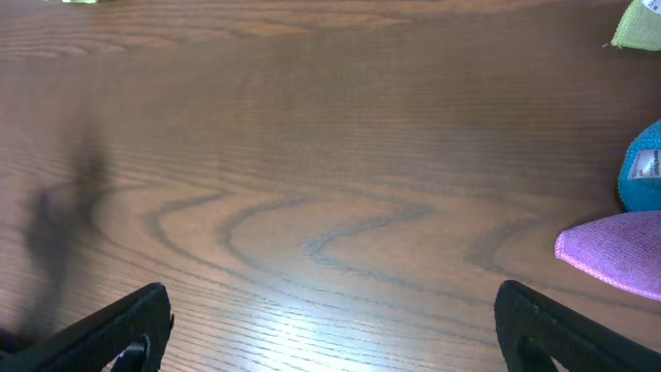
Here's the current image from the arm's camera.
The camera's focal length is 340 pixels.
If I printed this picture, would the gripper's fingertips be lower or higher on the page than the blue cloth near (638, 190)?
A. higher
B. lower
B. lower
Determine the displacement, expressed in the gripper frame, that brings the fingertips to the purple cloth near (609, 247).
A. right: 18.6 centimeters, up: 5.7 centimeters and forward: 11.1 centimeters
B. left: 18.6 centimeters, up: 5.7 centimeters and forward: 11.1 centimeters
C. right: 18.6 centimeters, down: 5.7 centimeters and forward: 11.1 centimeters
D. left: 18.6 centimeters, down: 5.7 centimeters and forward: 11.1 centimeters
C. right: 18.6 centimeters, down: 5.7 centimeters and forward: 11.1 centimeters
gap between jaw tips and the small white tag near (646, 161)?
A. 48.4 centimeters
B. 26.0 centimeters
B. 26.0 centimeters
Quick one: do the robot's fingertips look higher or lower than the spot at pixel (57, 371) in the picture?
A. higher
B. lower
A. higher
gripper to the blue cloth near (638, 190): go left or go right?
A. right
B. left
A. right
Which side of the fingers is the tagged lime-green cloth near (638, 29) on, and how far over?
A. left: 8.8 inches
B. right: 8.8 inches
B. right: 8.8 inches
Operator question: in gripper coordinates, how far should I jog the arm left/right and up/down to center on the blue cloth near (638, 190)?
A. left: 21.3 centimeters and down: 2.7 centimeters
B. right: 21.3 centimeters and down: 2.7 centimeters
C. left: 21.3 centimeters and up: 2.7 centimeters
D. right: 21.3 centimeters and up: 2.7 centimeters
B. right: 21.3 centimeters and down: 2.7 centimeters
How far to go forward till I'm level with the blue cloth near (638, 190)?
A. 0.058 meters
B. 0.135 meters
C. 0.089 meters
B. 0.135 meters
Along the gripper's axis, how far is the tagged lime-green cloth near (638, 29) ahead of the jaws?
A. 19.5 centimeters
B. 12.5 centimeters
A. 19.5 centimeters
